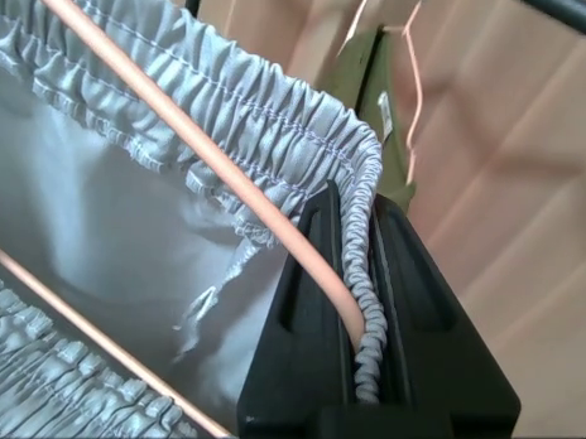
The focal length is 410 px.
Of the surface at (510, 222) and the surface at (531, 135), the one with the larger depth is the surface at (510, 222).
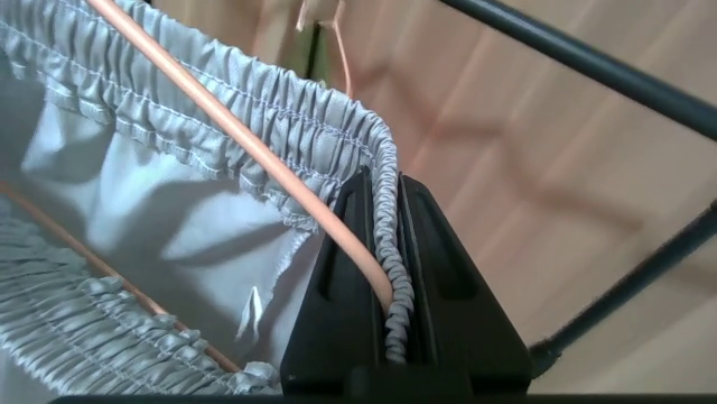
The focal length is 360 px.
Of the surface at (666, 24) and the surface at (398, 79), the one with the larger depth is the surface at (398, 79).
